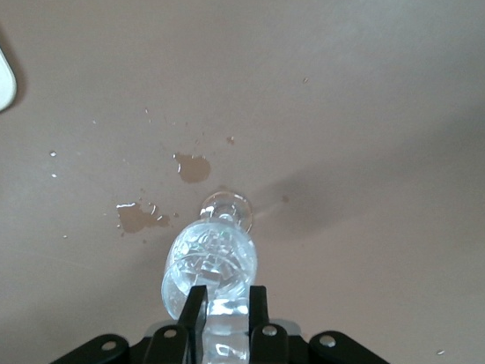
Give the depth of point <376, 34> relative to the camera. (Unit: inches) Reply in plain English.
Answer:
Looking through the camera, point <376, 34> is about 15.5 inches away.
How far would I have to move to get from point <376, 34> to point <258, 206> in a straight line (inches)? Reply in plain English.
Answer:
The straight-line distance between point <376, 34> and point <258, 206> is 9.8 inches.
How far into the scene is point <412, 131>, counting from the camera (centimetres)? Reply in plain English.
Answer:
The range from the camera to point <412, 131> is 41.2 centimetres.
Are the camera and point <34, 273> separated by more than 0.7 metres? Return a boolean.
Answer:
False
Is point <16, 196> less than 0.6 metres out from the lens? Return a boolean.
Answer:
True
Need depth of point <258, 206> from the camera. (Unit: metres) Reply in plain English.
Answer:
Along the camera's viewing axis, point <258, 206> is 0.440 metres out.
